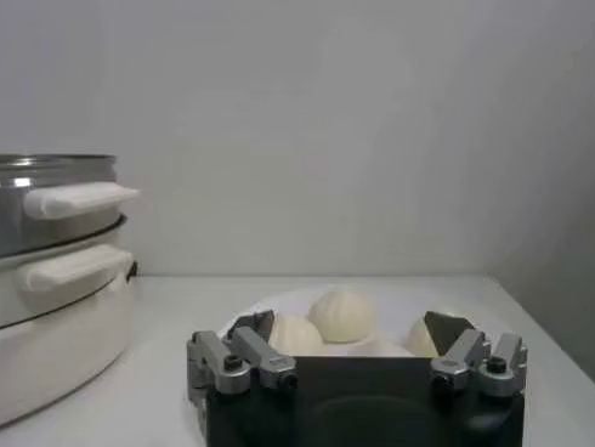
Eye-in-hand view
Prompt: Figure out whether the steamer @ column 79, row 197 or the baozi @ column 343, row 315 is nearer the camera.
Response: The steamer

Prompt: Is the baozi @ column 343, row 315's width bigger than 4 cm? Return a boolean.
Response: True

